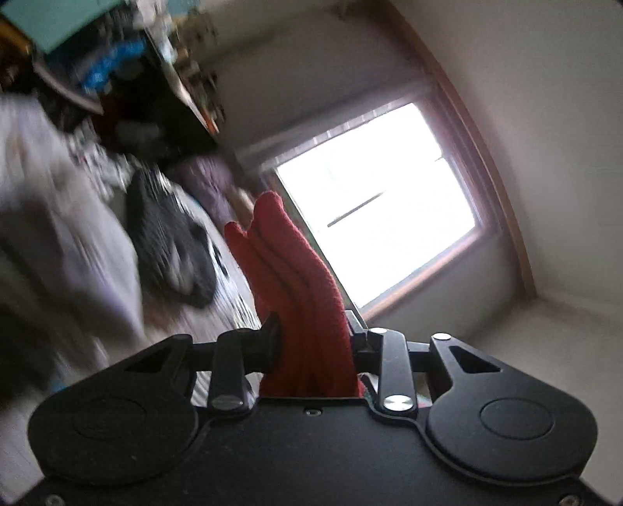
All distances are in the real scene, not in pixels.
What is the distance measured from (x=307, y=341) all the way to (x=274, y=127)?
72.25 inches

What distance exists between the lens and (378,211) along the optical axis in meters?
2.08

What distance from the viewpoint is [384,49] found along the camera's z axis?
183.2cm

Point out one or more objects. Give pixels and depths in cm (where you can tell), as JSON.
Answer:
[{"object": "cluttered shelf", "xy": [175, 78], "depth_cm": 88.2}, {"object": "purple cloth", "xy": [214, 183], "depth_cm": 146.2}, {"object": "dark striped garment", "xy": [171, 241], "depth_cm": 42.1}, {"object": "bright window", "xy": [382, 202]}, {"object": "pale grey-lilac cloth", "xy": [51, 226]}]

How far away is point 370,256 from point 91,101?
196.7 centimetres

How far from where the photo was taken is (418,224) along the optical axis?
2.14m

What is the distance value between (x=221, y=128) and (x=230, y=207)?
0.67 metres

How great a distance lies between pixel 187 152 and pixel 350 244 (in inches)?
49.56

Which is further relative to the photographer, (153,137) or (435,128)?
(435,128)

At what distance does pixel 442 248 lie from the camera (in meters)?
2.19

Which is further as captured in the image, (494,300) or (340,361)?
(494,300)

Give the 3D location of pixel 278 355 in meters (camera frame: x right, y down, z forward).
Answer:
(-0.014, 0.042, 0.110)

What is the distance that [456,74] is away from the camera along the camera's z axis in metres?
1.71

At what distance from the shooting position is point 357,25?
179.3cm

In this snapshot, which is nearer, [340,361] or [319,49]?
[340,361]

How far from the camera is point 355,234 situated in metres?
2.08

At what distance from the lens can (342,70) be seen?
180.2 centimetres

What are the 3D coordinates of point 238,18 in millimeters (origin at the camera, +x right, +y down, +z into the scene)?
(-499, -1529, 1410)
